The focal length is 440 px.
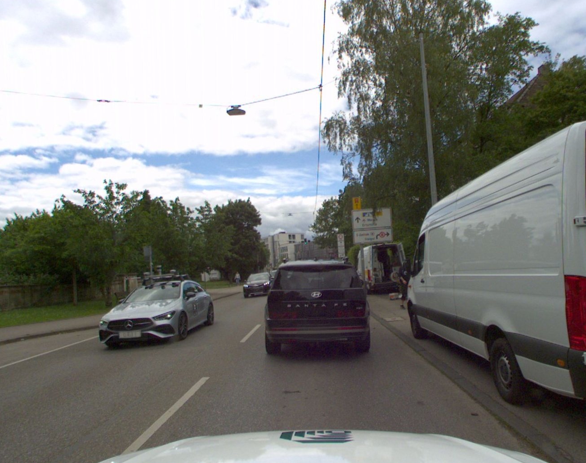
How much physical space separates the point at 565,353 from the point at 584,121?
6.07 feet

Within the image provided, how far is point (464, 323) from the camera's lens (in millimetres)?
5591

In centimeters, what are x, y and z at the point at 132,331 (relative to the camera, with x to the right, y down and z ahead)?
(-366, 229, 1003)

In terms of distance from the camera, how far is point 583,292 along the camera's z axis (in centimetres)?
322

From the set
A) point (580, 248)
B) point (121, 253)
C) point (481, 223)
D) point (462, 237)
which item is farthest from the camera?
point (121, 253)

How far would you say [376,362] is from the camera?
22.5ft

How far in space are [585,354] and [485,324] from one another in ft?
5.54

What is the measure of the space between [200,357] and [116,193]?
52.8 feet

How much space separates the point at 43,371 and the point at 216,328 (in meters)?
4.76

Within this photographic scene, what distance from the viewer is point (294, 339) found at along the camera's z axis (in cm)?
707

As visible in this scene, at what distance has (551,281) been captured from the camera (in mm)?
3505

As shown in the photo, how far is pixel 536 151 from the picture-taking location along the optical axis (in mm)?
3941

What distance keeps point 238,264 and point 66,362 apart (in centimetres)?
4984

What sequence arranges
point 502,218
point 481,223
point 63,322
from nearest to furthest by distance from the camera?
point 502,218, point 481,223, point 63,322

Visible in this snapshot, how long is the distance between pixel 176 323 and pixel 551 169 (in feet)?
28.2

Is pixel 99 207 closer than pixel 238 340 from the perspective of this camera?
No

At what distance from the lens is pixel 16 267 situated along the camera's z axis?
27245 millimetres

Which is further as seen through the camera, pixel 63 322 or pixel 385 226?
pixel 385 226

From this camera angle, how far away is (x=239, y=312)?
16.5 meters

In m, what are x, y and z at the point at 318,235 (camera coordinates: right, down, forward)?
(3.93, 0.76, 66.87)

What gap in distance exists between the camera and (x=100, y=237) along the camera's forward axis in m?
21.8

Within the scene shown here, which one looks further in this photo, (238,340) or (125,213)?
(125,213)

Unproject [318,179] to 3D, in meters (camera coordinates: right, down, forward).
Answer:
(1.35, -2.64, 23.08)
